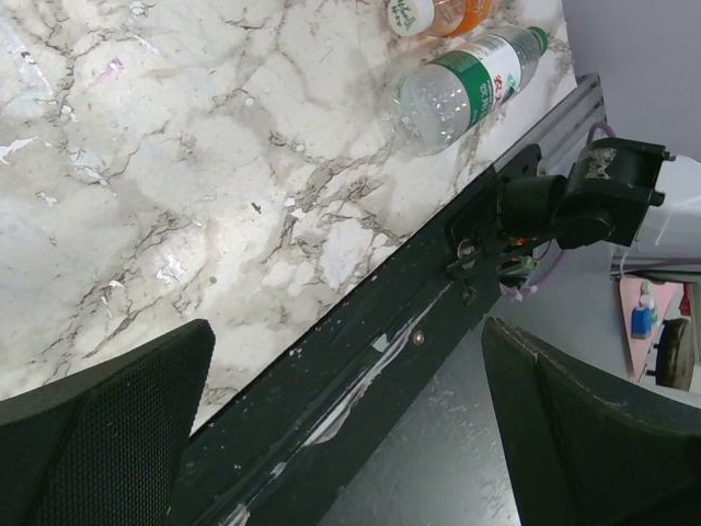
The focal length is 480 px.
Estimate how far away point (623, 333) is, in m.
0.815
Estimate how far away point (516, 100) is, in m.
0.524
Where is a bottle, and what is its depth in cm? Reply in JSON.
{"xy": [462, 84], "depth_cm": 34.6}
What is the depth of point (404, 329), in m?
0.406
